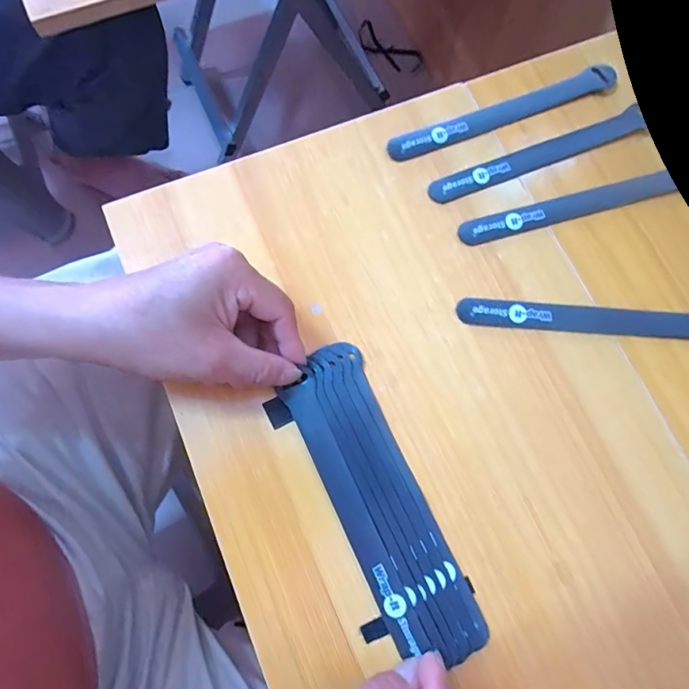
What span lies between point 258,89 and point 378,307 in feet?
2.148

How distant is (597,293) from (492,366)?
0.113 metres

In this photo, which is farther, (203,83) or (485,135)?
(203,83)

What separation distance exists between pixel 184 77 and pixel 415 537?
1.033 meters

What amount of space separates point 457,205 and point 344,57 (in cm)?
73.5

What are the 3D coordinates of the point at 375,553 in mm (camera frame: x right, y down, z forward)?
(19, 127, 268)

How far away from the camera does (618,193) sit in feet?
1.095

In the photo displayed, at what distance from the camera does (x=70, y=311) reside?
22.7 centimetres

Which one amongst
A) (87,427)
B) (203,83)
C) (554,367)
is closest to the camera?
(554,367)

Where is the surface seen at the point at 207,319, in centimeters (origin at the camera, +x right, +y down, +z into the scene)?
(-7.4, -1.3, 23.8)

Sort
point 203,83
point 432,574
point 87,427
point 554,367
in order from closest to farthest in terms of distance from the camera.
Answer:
point 432,574
point 554,367
point 87,427
point 203,83

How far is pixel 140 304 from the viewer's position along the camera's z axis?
227mm

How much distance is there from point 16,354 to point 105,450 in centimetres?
13.2

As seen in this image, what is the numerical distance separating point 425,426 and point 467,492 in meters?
0.048

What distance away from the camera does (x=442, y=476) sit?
28.4cm

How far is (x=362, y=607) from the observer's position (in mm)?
265

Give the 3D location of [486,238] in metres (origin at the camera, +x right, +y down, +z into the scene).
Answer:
(0.105, -0.078, 0.327)

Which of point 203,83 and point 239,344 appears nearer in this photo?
point 239,344

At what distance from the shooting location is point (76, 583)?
1.082 feet

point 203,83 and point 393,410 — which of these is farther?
point 203,83

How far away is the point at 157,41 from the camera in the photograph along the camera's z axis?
0.549m

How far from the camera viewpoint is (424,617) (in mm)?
259

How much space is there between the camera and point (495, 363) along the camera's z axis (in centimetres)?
30.4
